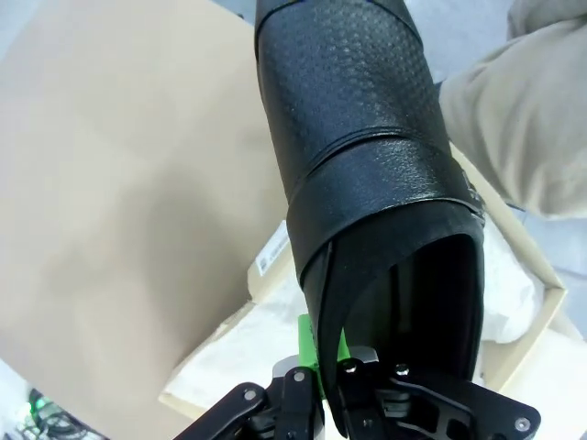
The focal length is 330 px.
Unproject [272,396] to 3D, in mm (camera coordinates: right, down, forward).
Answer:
(-9, 51, 99)

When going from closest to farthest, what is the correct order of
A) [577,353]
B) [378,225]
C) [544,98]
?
[378,225], [544,98], [577,353]

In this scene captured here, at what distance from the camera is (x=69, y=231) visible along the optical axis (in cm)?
33.4

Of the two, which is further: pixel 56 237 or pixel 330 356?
pixel 56 237

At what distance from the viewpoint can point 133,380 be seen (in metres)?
0.380

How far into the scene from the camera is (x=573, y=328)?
1.406 feet

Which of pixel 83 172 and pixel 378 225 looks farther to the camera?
pixel 83 172

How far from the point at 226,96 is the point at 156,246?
0.185 meters

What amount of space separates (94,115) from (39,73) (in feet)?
0.383

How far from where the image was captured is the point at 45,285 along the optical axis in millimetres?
339

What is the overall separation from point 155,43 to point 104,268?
0.271 m

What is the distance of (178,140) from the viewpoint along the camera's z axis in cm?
33.7

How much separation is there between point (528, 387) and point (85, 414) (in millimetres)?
701

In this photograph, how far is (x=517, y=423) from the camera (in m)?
0.066

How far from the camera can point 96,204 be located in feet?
1.098

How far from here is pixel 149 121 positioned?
12.90 inches

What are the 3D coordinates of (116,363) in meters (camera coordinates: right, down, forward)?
(-0.243, 0.167, 0.372)
